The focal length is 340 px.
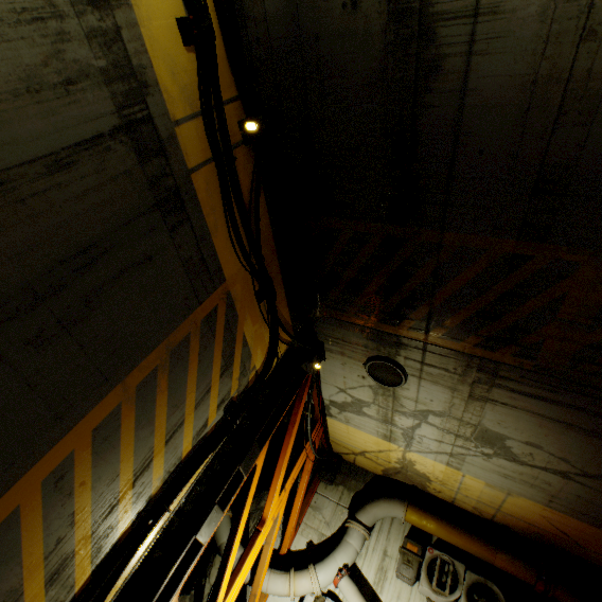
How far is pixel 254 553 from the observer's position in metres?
6.88

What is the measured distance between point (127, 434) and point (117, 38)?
11.0 feet

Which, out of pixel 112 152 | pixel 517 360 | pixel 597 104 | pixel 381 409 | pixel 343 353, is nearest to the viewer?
pixel 112 152

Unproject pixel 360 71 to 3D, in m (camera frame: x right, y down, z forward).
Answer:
(0.64, -2.47, 3.60)

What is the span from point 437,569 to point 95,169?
972 cm

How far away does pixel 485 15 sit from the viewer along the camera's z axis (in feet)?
9.49

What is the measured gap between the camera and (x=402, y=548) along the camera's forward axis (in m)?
8.21

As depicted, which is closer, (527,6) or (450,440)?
(527,6)

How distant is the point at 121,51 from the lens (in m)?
2.46

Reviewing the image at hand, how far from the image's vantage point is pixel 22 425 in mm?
2470

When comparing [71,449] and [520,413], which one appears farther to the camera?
[520,413]

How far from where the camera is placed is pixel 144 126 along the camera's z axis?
2754 mm

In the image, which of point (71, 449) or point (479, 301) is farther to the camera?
point (479, 301)

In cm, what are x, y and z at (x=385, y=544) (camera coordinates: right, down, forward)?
(210, 608, 866)

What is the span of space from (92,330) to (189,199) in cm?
149

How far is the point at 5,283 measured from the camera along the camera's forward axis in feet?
7.14

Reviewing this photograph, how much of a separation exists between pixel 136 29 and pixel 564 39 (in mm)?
3434

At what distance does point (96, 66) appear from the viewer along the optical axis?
2.34m

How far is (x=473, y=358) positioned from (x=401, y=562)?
580cm

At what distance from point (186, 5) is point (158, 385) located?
350 cm

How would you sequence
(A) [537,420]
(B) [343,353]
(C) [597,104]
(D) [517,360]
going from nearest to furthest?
(C) [597,104] → (D) [517,360] → (A) [537,420] → (B) [343,353]

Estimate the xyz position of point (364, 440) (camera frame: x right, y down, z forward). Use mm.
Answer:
(1635, 3617, 8930)

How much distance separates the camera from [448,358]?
5.67 m
